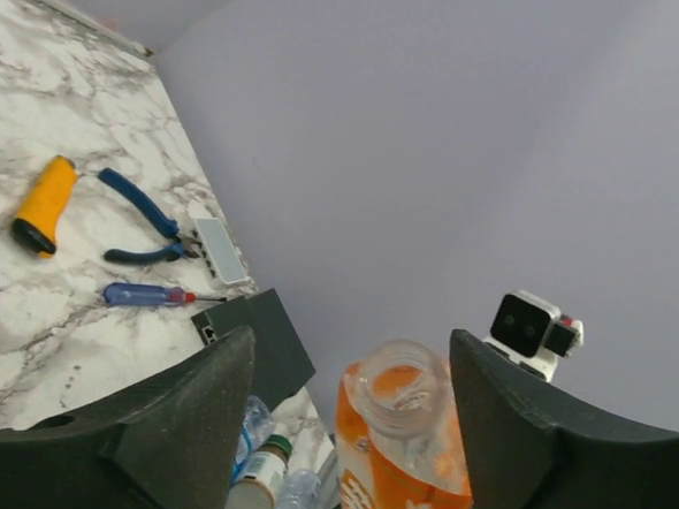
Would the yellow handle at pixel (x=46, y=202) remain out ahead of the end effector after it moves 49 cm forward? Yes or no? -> No.
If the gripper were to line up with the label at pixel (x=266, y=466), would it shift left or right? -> Left.
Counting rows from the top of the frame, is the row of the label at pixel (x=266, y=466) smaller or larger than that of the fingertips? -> Larger.
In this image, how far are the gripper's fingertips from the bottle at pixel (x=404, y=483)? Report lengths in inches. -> 2.7 in.
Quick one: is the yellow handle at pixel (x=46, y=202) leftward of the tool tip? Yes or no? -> Yes.
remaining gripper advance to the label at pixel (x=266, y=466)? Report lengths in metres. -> 0.081 m.
